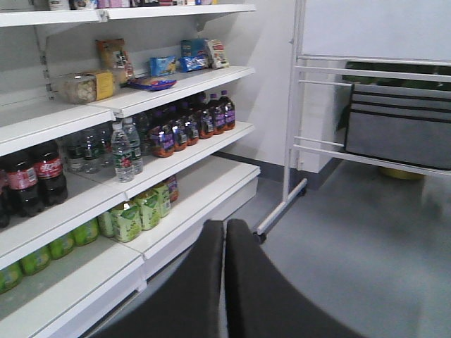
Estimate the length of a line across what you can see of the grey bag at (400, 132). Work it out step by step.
Actual size ≈ 28.9 cm
Endpoints: (397, 161), (405, 88)
Apparent size = √((405 − 397)² + (161 − 88)²) = 73 px
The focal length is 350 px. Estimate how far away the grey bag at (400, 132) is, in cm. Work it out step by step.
Depth = focal length × actual size / apparent size = 350 × 28.9 / 73 = 138.6 cm
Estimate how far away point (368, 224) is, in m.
1.739
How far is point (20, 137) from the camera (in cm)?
91.1
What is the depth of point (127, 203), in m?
1.342
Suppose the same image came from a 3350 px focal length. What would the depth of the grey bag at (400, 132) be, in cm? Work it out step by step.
Depth = focal length × actual size / apparent size = 3350 × 28.9 / 73 = 1326.2 cm
